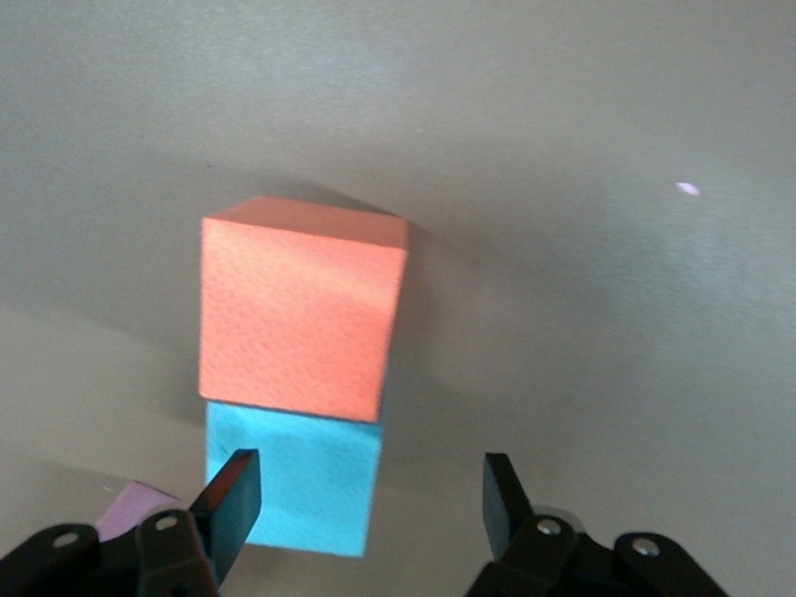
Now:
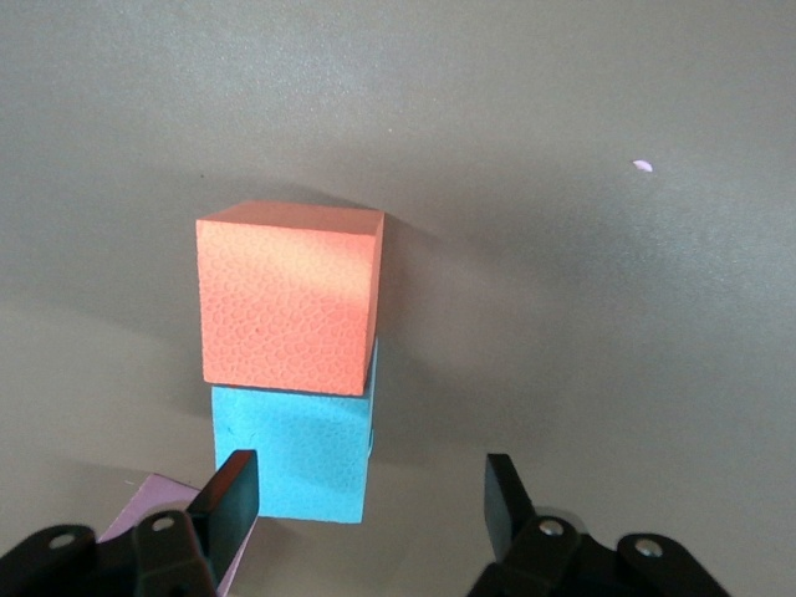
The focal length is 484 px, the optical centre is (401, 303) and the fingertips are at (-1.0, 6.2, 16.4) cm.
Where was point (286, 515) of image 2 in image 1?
[279, 544]
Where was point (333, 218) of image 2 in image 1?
[353, 224]
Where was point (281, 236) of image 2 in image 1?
[298, 242]
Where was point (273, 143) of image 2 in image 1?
[289, 135]
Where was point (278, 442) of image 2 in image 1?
[277, 466]
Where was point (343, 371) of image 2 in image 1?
[356, 394]
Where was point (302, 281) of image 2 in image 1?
[318, 294]
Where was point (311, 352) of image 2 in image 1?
[322, 372]
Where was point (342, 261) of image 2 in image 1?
[363, 274]
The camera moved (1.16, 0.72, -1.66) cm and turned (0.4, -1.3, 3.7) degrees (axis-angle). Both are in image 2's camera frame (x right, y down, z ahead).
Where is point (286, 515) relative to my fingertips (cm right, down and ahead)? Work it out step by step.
Same point in image 1: (279, 544)
Lens distortion: small
Without the rotation = (279, 544) rotated by (-0.4, 1.3, -3.7) degrees = (306, 554)
Disparity in y = 554 − 515 = 39 px
Pixels from centre = 554 − 303 = 251 px
Depth = (focal length × move down − pixels from centre × move ahead) / disparity = (484 × 0.72 − 251 × (-1.66)) / 39 = (348.48 − (-416.66)) / 39 = 765.14 / 39 = 19.6 cm
Right of the camera = (x − centre x) × depth / focal length = (286 − 401) × 19.6 / 484 = -4.7 cm
Down from the camera = (y − centre y) × depth / focal length = (515 − 303) × 19.6 / 484 = 8.6 cm
Offset = (right, down, depth) − fingertips = (-4.7, 8.6, 19.6) − (-1.0, 6.2, 16.4) = (-3.7, 2.4, 3.2) cm
Between the fingers? no
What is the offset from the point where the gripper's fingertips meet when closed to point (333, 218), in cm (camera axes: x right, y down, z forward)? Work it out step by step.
Same point in image 1: (353, 224)
Lens distortion: small
Without the rotation = (353, 224) rotated by (-0.4, 1.3, -3.7) degrees = (359, 231)
Disparity in x = 359 − 333 = 26 px
Pixels from centre = 359 − 401 = -42 px
Depth = (focal length × move right − pixels from centre × move ahead) / disparity = (484 × 1.16 − (-42) × (-1.66)) / 26 = (561.44 − 69.72) / 26 = 491.72 / 26 = 18.9 cm
Right of the camera = (x − centre x) × depth / focal length = (333 − 401) × 18.9 / 484 = -2.7 cm
Down from the camera = (y − centre y) × depth / focal length = (218 − 303) × 18.9 / 484 = -3.3 cm
Offset = (right, down, depth) − fingertips = (-2.7, -3.3, 18.9) − (-1.0, 6.2, 16.4) = (-1.7, -9.5, 2.5) cm
Between the fingers? no
